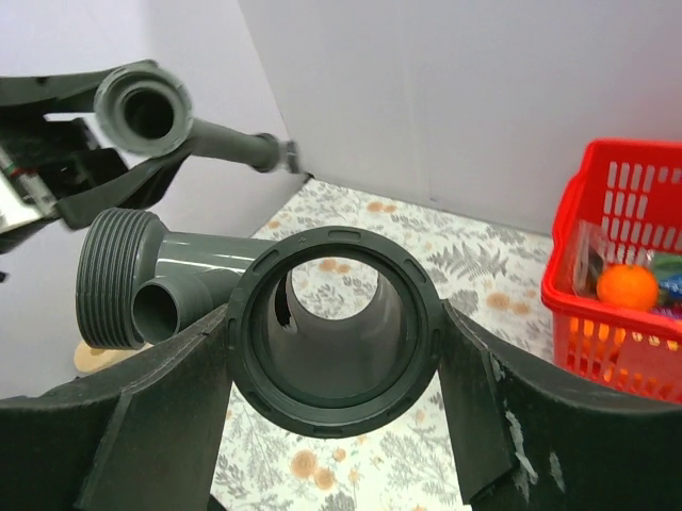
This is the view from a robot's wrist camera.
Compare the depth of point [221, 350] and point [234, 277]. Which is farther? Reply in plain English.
Point [234, 277] is the farther one.
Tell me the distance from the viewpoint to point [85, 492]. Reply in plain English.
It's 6.4 centimeters away.
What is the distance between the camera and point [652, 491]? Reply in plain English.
About 5.0 centimeters from the camera.
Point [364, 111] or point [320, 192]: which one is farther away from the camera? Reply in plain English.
Point [320, 192], I'd say.
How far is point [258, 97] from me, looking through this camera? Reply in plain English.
It's 100.4 centimeters away.
